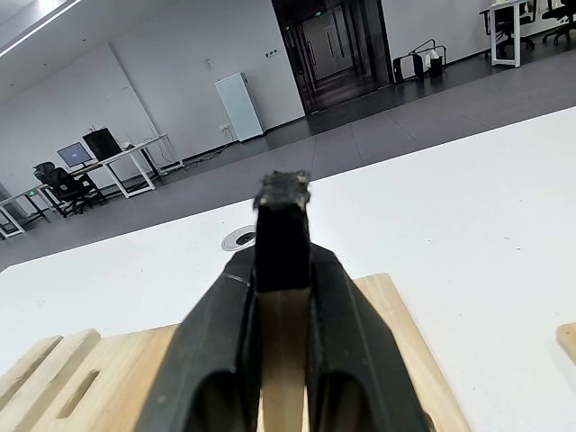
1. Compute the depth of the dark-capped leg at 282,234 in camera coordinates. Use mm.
65 mm.
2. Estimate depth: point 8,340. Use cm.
34.5 cm.
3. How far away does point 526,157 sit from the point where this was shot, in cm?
29.0 cm.
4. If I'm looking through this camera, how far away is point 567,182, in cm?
23.6 cm.
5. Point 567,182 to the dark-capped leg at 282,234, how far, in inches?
12.0 in.
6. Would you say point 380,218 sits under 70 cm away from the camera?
Yes.
